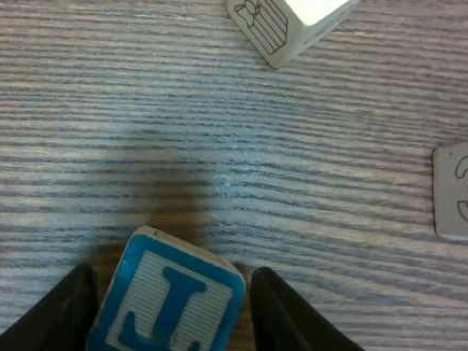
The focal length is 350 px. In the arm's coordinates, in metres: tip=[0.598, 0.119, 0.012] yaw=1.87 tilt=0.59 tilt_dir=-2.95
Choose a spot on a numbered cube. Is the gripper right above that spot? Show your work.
Numbered cube: at (170, 307)
Where the gripper would land: (182, 284)
Offset right in the image: about -0.004 m
Offset up in the image: about -0.002 m
Image right, in the arm's axes = (cos(yaw), sin(yaw)) = (cos(1.87), sin(1.87)) = (-0.295, 0.956)
Image up, in the arm's axes = (-sin(yaw), cos(yaw)) = (-0.956, -0.295)
Move = offset right * image right + offset up * image up = -0.004 * (-0.295, 0.956) + (-0.002) * (-0.956, -0.295) = (0.003, -0.003) m
New position = tip + move = (0.598, 0.119) + (0.003, -0.003) = (0.601, 0.116) m
Length of the move = sqrt(0.003^2 + (-0.003)^2) = 0.004 m
Lined up (within 0.02 m)? 0.004 < 0.02, so yes
